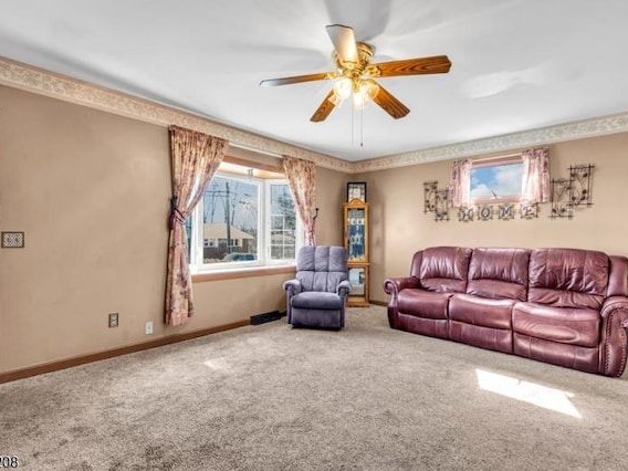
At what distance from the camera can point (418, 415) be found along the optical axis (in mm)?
2305

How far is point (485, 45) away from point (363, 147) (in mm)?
2904

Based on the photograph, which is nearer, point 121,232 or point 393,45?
point 393,45

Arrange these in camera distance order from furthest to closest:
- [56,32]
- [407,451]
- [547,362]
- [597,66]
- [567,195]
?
[567,195] > [547,362] > [597,66] > [56,32] > [407,451]

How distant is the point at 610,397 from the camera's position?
8.49 feet

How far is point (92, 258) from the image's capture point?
3.24 metres

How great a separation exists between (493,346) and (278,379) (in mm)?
2380

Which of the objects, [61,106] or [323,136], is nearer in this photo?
[61,106]

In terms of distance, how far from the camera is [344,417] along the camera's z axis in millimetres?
2268

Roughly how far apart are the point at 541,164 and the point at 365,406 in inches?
153

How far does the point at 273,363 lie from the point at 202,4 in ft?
9.54

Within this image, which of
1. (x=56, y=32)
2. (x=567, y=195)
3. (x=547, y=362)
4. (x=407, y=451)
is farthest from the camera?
(x=567, y=195)

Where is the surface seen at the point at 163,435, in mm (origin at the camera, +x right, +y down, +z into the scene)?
(-921, 1218, 2051)

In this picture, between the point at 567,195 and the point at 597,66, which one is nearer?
the point at 597,66

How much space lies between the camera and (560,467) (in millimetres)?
1800

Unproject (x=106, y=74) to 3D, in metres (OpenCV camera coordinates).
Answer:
(-1.84, -1.42, 2.97)

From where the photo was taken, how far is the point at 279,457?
186cm

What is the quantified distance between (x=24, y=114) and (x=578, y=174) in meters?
5.91

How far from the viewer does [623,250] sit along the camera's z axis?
3922 mm

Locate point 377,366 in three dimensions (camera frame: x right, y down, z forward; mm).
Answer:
(598, 1234, 3172)

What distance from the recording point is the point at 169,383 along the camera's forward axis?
2.77 m

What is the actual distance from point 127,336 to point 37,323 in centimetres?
79

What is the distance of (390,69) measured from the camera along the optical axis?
2234 millimetres
